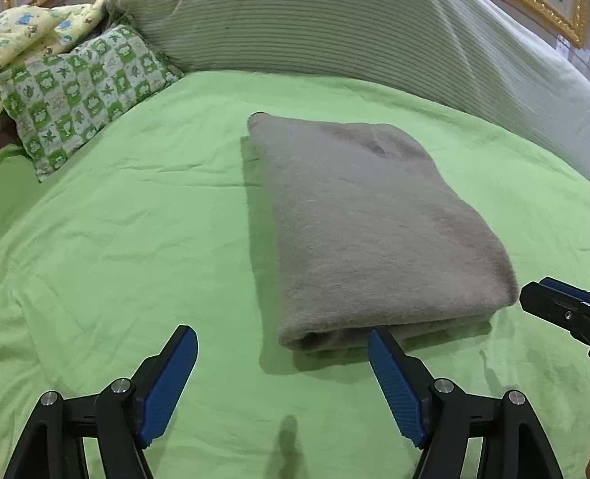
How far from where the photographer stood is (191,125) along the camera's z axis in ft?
1.247

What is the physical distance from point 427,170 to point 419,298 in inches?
7.54

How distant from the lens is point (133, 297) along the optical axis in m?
0.208

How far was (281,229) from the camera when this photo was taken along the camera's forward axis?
20.3 centimetres

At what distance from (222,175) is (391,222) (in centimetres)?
20.7

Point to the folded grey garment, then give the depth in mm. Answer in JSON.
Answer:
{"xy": [373, 224], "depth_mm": 203}

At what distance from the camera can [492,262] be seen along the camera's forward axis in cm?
21.0

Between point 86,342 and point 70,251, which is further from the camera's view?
point 70,251

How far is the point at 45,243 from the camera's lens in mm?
226

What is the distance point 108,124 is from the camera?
38.1 centimetres

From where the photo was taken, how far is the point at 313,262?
0.177m

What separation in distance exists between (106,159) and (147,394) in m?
0.393

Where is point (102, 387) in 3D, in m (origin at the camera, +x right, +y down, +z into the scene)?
(-0.148, 0.112, 0.152)

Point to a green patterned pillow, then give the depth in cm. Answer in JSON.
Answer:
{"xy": [82, 90], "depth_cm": 32.1}

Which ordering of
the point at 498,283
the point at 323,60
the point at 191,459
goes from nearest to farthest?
the point at 191,459
the point at 498,283
the point at 323,60

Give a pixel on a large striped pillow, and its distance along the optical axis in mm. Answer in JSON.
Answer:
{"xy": [333, 23], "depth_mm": 384}

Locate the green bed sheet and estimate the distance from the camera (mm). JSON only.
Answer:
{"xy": [109, 247], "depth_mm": 238}

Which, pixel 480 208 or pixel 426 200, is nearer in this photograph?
pixel 426 200

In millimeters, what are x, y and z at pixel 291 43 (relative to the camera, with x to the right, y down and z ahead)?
(-2, -367, 423)

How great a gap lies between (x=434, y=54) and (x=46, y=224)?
68.4 cm

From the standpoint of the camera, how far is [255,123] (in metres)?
0.330
